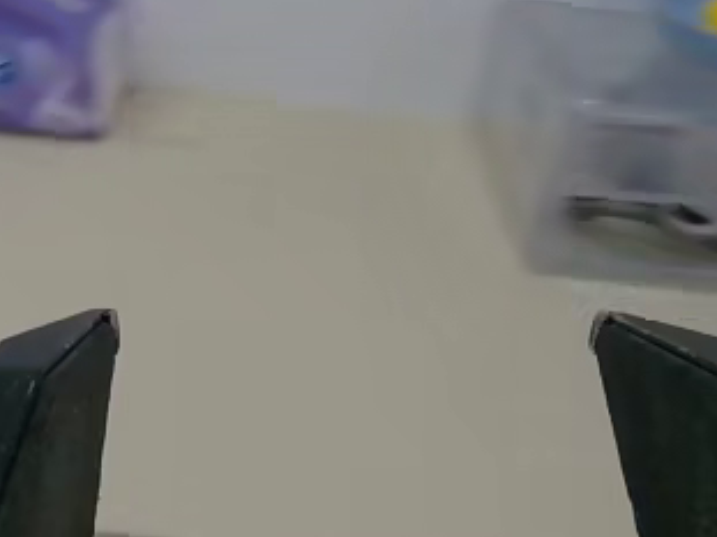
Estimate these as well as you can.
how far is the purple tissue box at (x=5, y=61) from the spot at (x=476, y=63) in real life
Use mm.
Approx. 320 mm
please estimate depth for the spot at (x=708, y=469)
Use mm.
Approx. 81 mm
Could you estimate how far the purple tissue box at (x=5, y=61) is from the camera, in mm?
Approx. 551 mm
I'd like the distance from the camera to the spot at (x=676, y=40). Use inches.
Approx. 20.8 in
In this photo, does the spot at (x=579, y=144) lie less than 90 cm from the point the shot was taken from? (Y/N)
Y
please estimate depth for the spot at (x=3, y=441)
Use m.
Approx. 0.068 m
